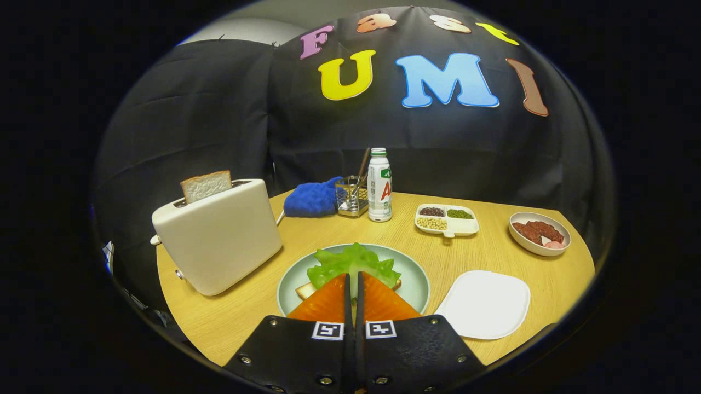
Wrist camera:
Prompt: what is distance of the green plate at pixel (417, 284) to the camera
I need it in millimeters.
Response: 223 millimeters

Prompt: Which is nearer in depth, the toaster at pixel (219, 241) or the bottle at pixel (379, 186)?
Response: the toaster

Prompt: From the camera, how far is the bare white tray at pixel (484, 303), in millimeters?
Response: 168 millimeters

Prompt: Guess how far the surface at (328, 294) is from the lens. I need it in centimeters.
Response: 10 centimeters

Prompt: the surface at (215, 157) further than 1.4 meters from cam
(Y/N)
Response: N

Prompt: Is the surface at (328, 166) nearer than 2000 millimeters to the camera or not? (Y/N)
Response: Y

